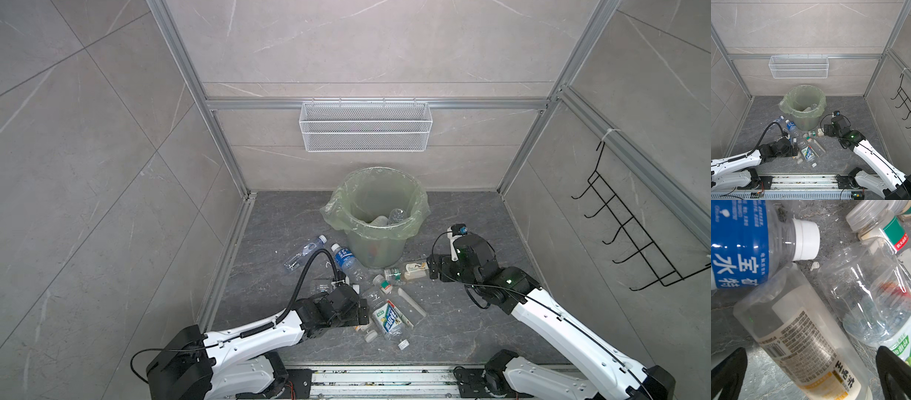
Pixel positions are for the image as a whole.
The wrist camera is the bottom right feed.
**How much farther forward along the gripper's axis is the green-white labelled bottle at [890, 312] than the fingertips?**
2.9 cm in the pointing direction.

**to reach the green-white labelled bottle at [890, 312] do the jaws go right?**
Yes.

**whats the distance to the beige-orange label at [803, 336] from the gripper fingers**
About 1.8 cm from the beige-orange label at [803, 336].

